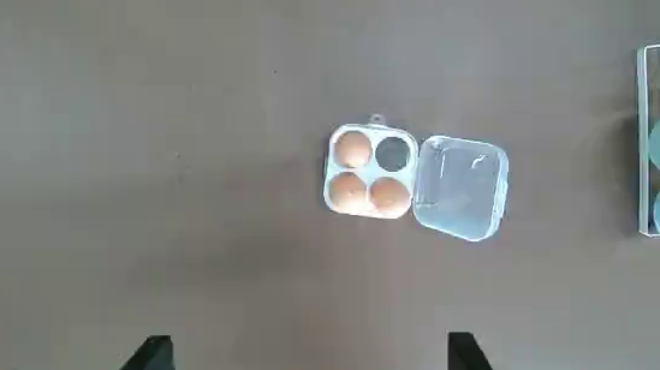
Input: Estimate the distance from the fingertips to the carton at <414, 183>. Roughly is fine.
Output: It measures 15 inches.
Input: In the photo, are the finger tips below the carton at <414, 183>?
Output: Yes.
